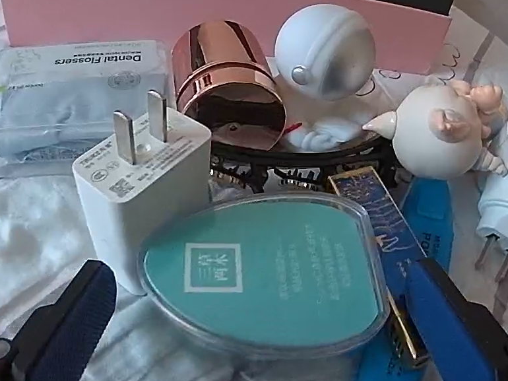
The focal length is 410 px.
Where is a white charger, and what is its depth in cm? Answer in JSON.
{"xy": [142, 188], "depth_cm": 10.2}
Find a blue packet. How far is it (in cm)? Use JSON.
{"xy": [390, 377], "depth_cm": 10.8}
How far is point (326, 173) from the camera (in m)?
0.166
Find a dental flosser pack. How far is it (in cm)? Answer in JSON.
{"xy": [68, 102], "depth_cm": 15.5}
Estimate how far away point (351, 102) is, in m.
0.182
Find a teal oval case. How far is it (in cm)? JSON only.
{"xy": [266, 280], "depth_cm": 10.9}
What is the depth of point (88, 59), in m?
0.164
